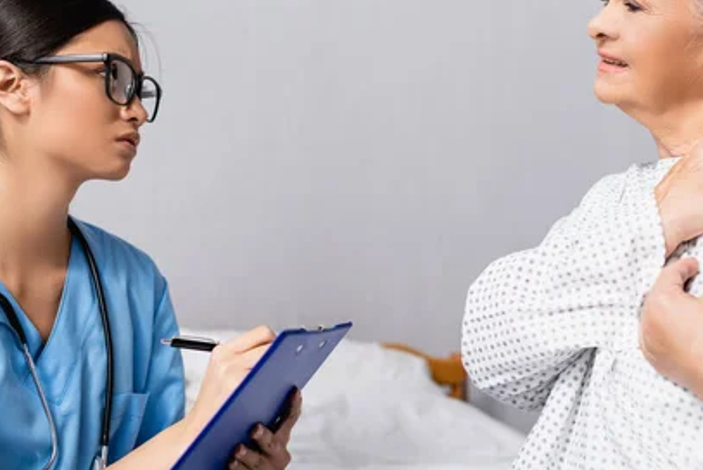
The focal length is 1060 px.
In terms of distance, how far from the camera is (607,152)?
9.76 ft

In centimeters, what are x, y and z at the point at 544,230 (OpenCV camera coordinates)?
(54, -1, 295)

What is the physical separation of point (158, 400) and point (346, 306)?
1.12 m

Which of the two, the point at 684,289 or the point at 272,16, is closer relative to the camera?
the point at 684,289

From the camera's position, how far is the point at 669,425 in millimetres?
1156

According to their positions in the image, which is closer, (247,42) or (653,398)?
(653,398)

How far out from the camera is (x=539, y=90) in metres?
2.91

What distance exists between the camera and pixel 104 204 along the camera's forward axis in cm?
256

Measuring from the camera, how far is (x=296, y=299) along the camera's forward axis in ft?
8.85

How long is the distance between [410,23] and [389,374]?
94 centimetres

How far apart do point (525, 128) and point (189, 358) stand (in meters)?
1.14

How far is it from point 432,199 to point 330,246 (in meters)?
0.31

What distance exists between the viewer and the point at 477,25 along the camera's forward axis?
9.38 feet

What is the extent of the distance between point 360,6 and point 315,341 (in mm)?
1707

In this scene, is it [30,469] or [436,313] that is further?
[436,313]

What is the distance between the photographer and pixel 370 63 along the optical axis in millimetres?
2774

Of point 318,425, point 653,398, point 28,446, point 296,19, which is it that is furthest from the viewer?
point 296,19

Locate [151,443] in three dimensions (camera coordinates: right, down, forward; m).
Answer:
(-0.24, 0.25, 1.29)

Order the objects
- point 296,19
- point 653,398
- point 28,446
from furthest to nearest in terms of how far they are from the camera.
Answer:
1. point 296,19
2. point 28,446
3. point 653,398

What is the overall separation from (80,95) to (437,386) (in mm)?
1493

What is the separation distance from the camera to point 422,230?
284cm

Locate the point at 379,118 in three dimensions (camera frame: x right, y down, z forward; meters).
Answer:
(0.07, -0.31, 2.78)

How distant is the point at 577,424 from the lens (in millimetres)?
1290
